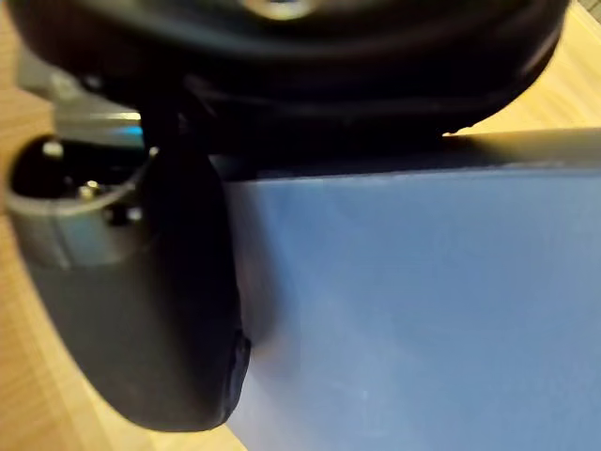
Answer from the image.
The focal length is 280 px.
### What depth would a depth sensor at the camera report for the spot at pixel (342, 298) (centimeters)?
Approx. 6.8 centimeters.

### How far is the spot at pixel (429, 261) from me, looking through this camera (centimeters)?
Approx. 5.7 centimeters.

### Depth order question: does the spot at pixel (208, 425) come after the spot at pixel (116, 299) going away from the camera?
Yes.

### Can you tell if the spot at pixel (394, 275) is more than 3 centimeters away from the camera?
Yes.

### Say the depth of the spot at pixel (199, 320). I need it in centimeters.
Approx. 6.7 centimeters.

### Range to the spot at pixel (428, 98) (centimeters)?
Approx. 5.6 centimeters.

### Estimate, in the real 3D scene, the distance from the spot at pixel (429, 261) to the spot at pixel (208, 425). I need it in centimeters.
Approx. 7.6 centimeters.

